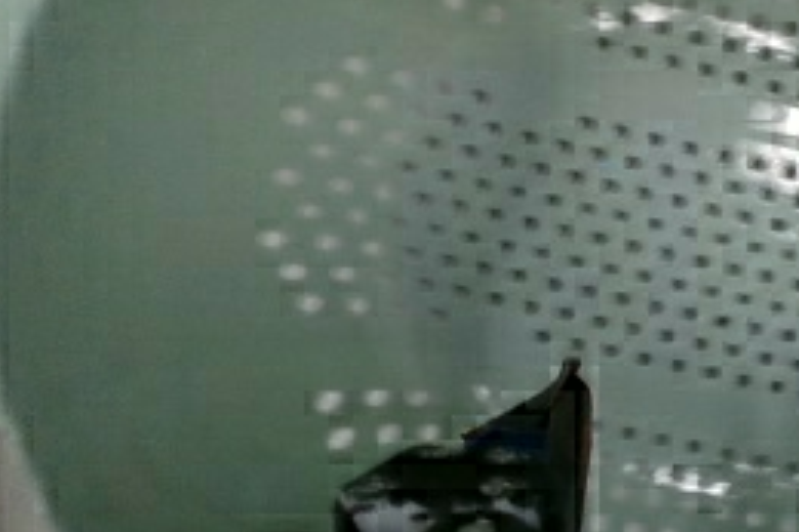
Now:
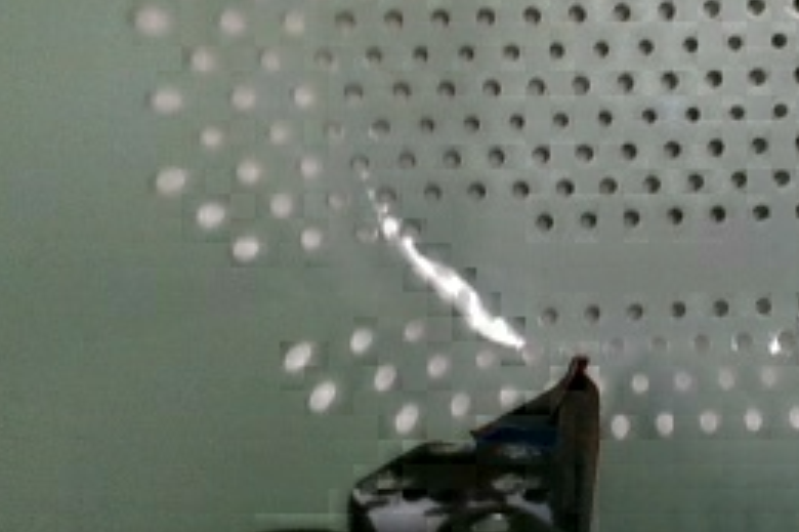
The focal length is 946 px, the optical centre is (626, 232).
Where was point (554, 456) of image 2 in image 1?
on the gripper
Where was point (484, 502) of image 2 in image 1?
on the gripper
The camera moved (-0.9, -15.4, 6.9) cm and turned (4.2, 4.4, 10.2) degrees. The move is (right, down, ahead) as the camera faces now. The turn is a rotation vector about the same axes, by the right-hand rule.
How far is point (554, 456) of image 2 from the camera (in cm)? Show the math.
In image 1: it moves with the camera, so can't triangulate
Depth ≈ 12.3 cm
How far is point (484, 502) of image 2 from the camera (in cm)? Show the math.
In image 1: it moves with the camera, so can't triangulate
Depth ≈ 11.0 cm
